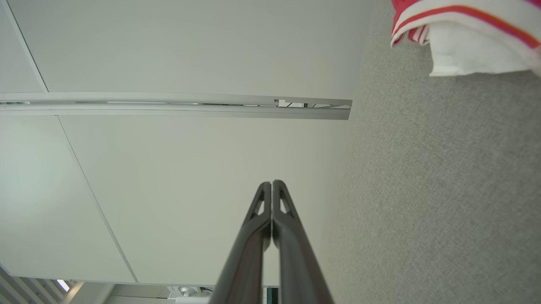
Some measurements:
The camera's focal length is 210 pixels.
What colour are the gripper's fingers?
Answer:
The gripper's fingers are dark grey.
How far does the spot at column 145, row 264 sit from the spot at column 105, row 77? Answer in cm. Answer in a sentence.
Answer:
I get 80.9 cm.
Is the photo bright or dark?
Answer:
The photo is fairly bright and evenly lit.
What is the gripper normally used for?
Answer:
It is used for grasping and holding objects.
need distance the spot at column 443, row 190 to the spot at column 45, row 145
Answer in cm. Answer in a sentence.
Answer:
It's about 113.5 cm.
